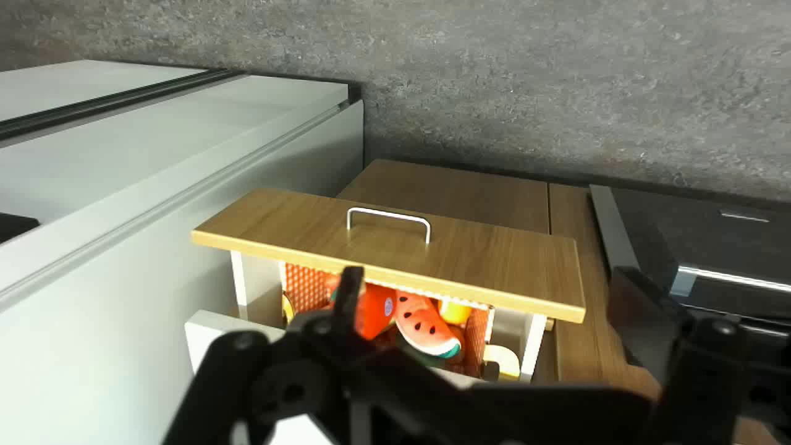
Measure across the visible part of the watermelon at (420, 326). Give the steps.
Real size ≈ 5.2 cm
Edges: (404, 338), (439, 314)
Apparent size = √((439 − 404)² + (338 − 314)²) = 42 px
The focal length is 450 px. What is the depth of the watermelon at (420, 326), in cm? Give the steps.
Distance = focal length × real size / apparent size = 450 × 5.2 / 42 = 55.7 cm
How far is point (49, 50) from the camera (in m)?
1.55
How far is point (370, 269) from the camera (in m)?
0.49
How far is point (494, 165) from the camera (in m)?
1.26
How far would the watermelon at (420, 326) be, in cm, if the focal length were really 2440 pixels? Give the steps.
Distance = focal length × real size / apparent size = 2440 × 5.2 / 42 = 302.1 cm
